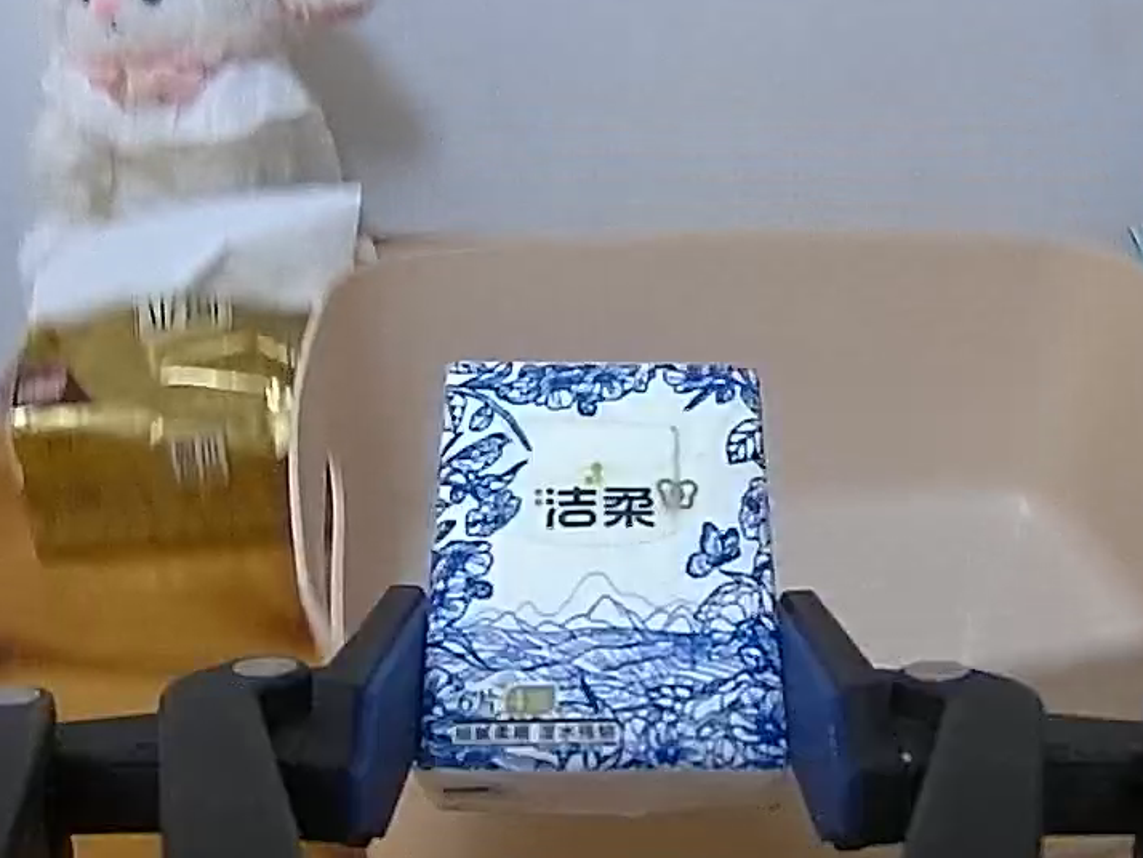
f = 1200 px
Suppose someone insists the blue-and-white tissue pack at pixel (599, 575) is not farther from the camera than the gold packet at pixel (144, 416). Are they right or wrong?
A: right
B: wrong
A
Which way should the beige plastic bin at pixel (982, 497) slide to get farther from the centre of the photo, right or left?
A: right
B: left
A
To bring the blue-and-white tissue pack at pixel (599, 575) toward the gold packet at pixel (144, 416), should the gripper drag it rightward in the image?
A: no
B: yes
A
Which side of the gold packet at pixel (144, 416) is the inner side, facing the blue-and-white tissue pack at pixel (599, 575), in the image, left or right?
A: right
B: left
A
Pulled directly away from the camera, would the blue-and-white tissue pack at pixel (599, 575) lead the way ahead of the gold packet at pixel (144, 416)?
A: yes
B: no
B
